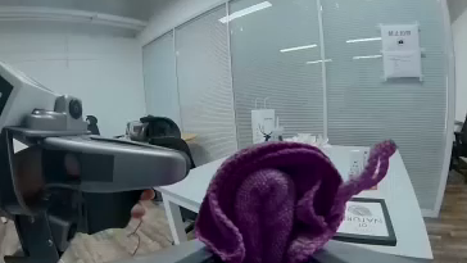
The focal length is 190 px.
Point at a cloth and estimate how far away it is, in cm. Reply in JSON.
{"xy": [275, 202], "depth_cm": 8.2}
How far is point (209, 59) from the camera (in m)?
2.452
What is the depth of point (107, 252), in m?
1.314
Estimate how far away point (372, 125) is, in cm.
164.0
